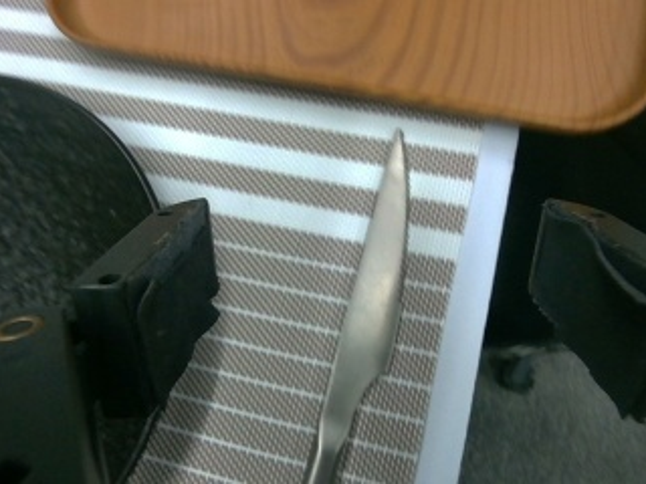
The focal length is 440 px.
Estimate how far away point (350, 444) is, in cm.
16.9
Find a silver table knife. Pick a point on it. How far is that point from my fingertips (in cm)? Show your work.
Where the fingertips would meet: at (382, 250), depth ≈ 11.2 cm
Silver table knife: at (370, 303), depth ≈ 17.3 cm
Ahead = object depth − fingertip depth = 17.3 − 11.2 = 6.1 cm
Right of the fingertips ≈ 0.1 cm
Down from the fingertips ≈ 2.2 cm
Total distance = √(ahead² + right² + down²) = √(6.1² + 0.1² + 2.2²) = 6.5 cm
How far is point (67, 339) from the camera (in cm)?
6.6
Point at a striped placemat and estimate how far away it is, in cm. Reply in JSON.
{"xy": [259, 202], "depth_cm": 18.7}
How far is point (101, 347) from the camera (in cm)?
7.2
